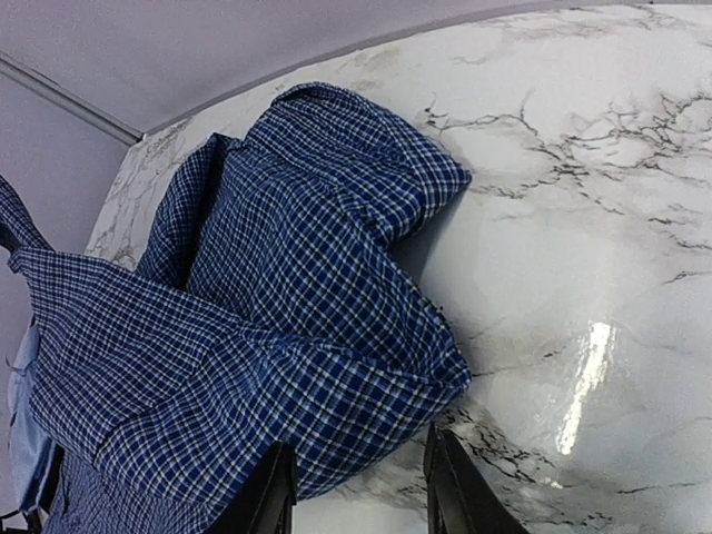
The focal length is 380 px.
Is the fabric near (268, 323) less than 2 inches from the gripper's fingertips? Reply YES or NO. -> NO.
